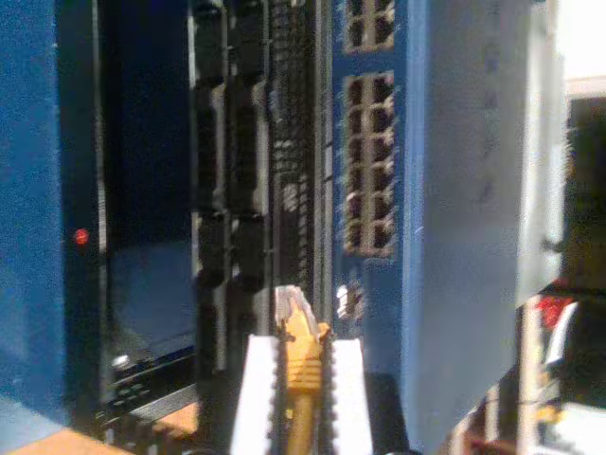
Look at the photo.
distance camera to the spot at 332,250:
11.9 inches
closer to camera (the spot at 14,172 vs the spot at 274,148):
the spot at 274,148
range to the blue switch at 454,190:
13.0 inches
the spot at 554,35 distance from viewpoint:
26.1 inches
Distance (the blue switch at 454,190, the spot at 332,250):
3.3 inches
